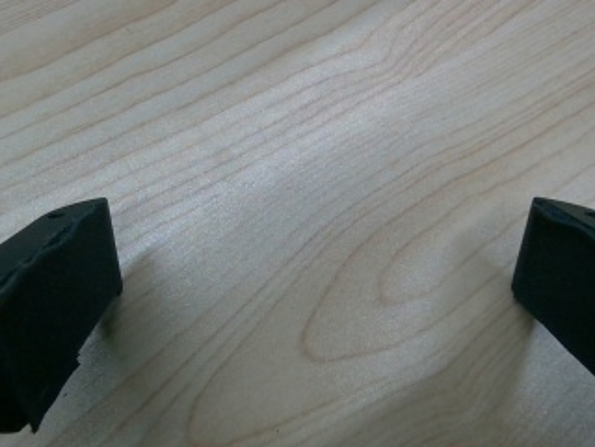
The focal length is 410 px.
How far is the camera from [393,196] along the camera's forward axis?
0.112 meters

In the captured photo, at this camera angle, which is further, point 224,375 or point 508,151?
point 508,151

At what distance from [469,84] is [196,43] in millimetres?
89

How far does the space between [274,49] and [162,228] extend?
0.069 m

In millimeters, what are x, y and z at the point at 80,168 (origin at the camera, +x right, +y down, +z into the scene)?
(-61, -15, 111)

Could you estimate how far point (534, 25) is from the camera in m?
0.139

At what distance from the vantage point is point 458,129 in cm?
12.1

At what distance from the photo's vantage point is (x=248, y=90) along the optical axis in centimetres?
12.4

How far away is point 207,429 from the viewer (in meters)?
0.088

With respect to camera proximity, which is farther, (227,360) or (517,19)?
(517,19)

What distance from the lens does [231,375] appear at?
0.093m

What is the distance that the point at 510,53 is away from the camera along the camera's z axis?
0.134 m

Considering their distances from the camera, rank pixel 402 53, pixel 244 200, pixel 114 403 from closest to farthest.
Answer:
1. pixel 114 403
2. pixel 244 200
3. pixel 402 53

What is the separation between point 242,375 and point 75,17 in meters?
0.128

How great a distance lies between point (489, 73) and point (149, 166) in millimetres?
110

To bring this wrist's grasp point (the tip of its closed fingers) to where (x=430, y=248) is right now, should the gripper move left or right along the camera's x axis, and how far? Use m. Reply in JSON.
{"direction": "right", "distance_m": 0.027}

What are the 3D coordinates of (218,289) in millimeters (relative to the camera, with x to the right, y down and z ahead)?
(-20, 16, 100)

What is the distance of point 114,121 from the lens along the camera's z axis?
0.118 meters

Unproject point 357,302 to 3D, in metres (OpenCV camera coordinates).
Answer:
(0.015, 0.020, 0.100)

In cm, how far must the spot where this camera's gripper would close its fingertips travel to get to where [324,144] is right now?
2.6

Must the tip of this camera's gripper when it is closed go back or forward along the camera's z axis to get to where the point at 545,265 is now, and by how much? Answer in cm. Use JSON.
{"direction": "back", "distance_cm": 3.2}

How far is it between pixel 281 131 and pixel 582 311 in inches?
3.31

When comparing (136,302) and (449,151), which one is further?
(449,151)

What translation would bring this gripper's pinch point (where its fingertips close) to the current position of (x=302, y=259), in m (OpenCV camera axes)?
(-0.006, 0.007, -0.008)

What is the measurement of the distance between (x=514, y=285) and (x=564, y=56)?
87 mm

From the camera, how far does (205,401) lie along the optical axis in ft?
0.297

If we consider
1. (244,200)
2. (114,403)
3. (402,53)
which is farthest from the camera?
(402,53)
